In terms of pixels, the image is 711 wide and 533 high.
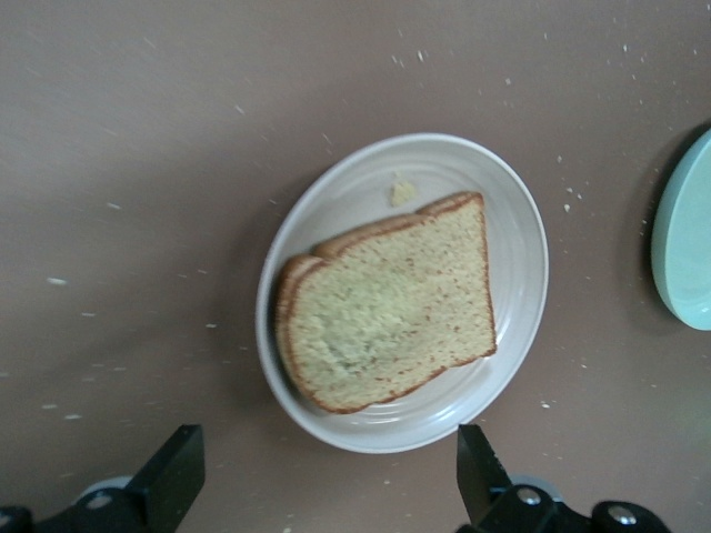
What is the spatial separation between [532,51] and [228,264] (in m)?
0.236

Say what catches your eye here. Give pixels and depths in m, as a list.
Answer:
- plate (522, 278): 0.297 m

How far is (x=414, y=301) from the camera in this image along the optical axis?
264 mm

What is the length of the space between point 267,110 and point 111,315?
131 mm

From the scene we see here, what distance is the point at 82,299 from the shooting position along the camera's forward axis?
208 mm

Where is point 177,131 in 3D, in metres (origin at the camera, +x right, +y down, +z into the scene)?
(-0.089, -0.068, 0.208)

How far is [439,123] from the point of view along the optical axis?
0.265 m

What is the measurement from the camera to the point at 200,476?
0.488ft

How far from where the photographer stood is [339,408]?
10.06 inches

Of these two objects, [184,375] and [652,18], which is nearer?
[184,375]

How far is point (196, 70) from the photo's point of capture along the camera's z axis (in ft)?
0.674

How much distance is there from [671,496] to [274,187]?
0.578 metres

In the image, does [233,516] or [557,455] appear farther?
[557,455]

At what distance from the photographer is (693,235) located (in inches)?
15.13

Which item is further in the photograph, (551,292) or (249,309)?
(551,292)

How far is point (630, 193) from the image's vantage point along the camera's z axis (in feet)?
1.142

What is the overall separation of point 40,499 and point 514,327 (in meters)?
0.299

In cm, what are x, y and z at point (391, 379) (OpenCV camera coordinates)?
(2.0, 6.8, 26.9)
